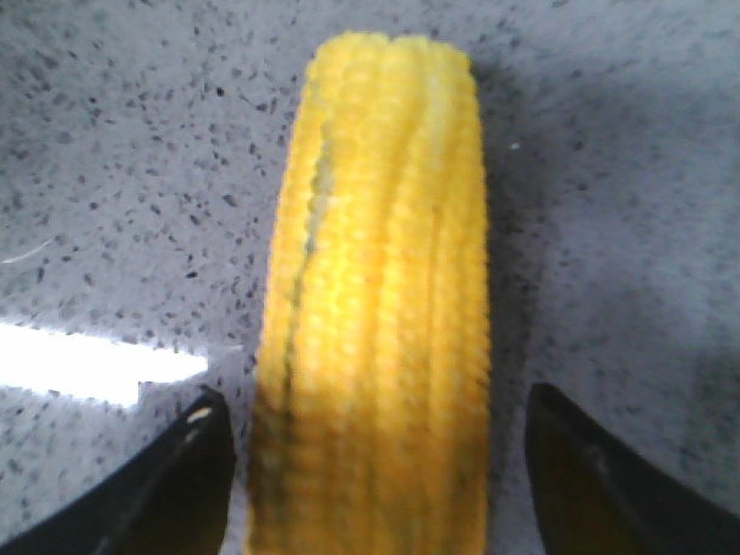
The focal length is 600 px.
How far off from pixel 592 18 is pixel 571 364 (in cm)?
9.3

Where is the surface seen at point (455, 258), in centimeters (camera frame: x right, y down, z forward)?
(1.7, -0.4, 11.5)

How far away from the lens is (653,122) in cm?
16.1

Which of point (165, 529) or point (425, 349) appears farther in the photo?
point (425, 349)

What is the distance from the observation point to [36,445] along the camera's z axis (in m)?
0.149

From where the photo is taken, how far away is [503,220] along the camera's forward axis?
0.518 ft

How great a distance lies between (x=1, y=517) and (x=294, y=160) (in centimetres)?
11.4

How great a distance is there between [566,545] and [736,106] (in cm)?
13.0

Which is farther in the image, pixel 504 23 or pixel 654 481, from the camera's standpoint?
pixel 504 23

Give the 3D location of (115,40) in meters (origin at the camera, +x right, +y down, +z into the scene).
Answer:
(-0.064, -0.059, 0.151)

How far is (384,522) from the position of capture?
0.106 metres

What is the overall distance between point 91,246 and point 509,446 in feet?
0.388

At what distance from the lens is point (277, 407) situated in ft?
0.369

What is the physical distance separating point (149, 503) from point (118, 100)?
10.7cm

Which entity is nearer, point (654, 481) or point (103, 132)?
point (654, 481)

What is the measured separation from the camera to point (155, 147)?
15.1cm

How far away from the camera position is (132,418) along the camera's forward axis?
0.494 feet

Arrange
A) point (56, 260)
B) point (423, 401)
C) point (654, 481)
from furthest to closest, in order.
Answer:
point (56, 260), point (423, 401), point (654, 481)

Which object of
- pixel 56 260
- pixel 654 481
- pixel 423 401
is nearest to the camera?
pixel 654 481

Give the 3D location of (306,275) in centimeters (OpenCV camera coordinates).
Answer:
(-1.2, 0.0, 11.2)

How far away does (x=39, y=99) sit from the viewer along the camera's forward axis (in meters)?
0.149

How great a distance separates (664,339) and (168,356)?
13.0 cm

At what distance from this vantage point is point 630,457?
0.285 feet
